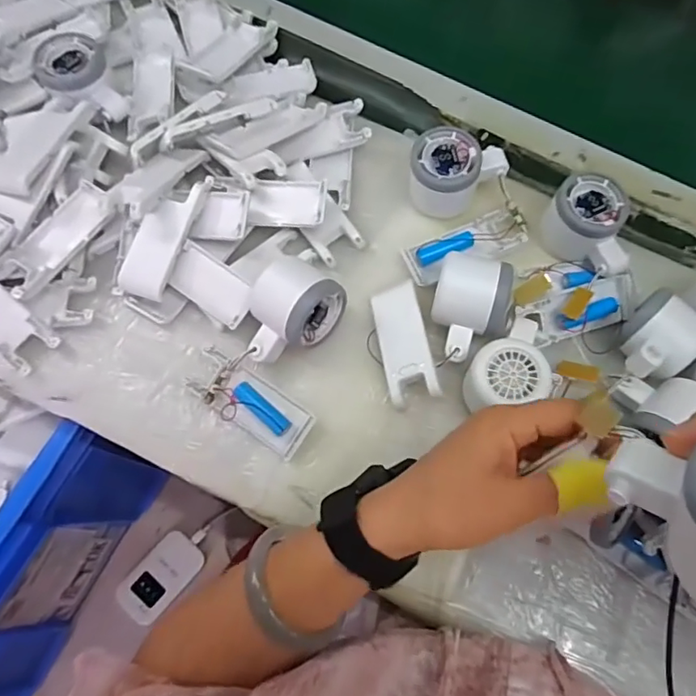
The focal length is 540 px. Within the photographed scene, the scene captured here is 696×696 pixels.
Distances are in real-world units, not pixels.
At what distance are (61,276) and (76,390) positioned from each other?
0.305ft

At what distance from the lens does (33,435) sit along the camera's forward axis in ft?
1.654

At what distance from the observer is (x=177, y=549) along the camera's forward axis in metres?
0.656

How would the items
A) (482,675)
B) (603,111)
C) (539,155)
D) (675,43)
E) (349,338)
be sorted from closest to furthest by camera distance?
(482,675)
(349,338)
(539,155)
(675,43)
(603,111)

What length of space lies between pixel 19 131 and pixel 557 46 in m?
1.116

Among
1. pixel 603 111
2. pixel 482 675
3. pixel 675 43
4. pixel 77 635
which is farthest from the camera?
pixel 603 111

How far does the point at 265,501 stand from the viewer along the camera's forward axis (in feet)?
1.332

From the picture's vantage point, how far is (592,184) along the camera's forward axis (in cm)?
41.9

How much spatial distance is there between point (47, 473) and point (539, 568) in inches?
15.83

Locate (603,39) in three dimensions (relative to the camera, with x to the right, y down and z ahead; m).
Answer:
(0.544, -0.657, 1.092)

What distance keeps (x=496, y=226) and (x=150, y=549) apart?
543 mm

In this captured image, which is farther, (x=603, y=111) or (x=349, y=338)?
(x=603, y=111)

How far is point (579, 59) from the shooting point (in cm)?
113.9

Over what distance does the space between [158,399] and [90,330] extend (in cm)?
8.4

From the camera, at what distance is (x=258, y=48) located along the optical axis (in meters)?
0.535

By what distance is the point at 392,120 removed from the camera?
0.522 metres

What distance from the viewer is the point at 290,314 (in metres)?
0.395

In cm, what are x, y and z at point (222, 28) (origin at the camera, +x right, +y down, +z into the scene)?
(-11.8, -31.0, 54.0)

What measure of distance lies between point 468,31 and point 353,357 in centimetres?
112.0

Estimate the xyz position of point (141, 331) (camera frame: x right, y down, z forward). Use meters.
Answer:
(-0.165, -0.014, 0.458)

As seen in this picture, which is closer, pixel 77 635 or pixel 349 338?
pixel 349 338

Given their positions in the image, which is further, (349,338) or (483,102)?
(483,102)

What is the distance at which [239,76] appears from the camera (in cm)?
52.9
